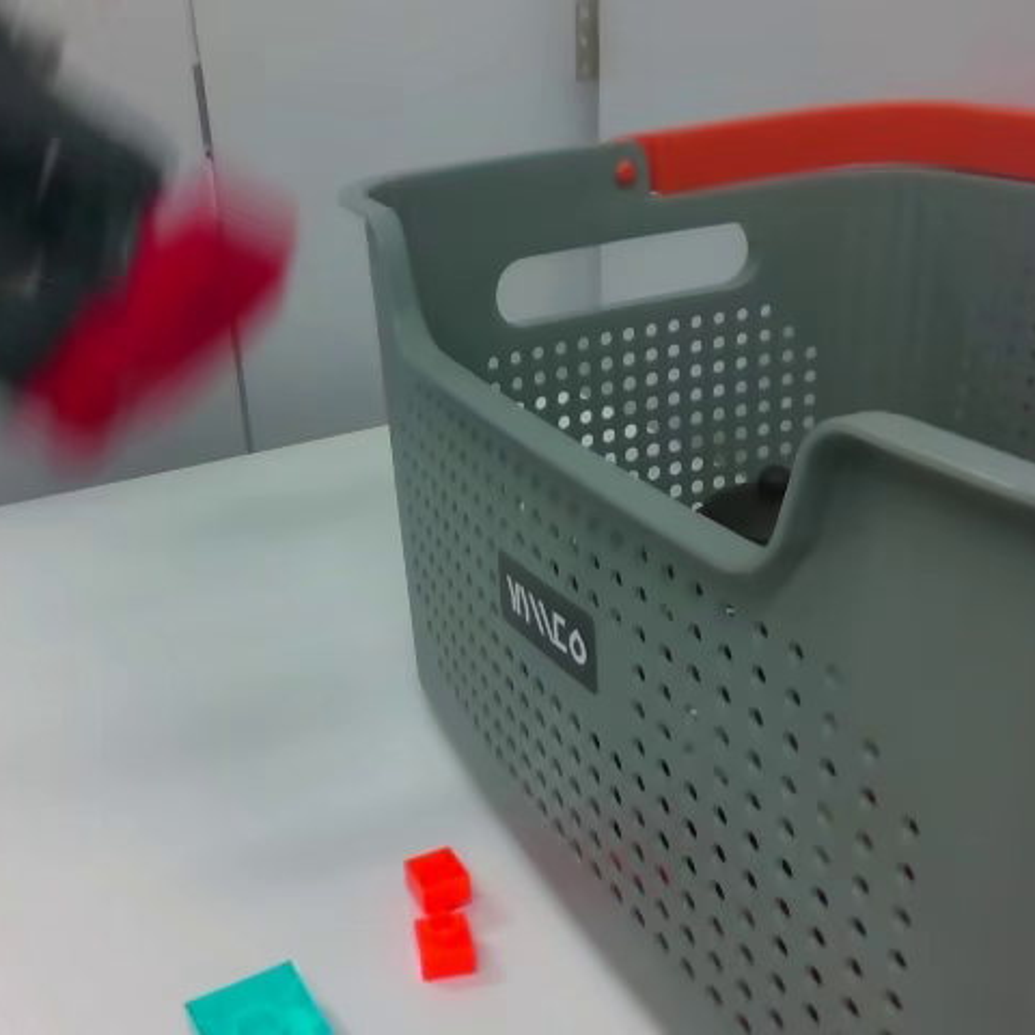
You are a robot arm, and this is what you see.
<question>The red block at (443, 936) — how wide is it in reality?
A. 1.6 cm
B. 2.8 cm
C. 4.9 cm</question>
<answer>A. 1.6 cm</answer>
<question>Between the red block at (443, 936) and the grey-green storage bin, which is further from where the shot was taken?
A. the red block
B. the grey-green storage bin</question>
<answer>A. the red block</answer>
